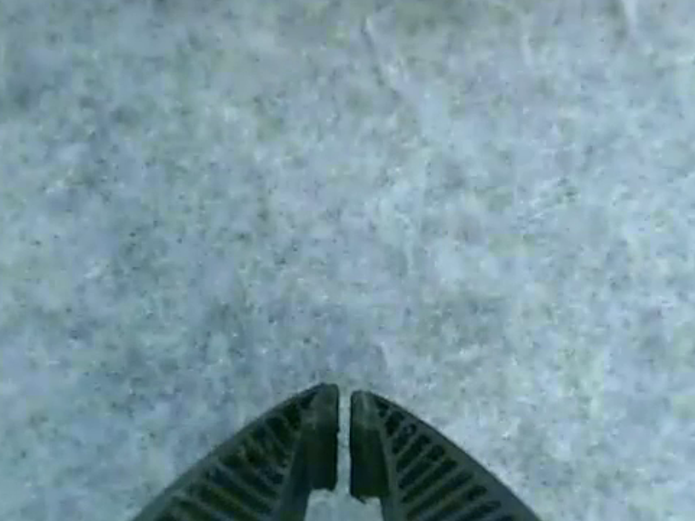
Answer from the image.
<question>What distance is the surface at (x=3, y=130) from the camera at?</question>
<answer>16.0 cm</answer>
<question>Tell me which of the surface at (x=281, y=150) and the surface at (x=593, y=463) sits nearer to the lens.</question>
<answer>The surface at (x=593, y=463)</answer>
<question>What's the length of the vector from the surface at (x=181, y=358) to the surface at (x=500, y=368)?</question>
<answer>6.8 cm</answer>
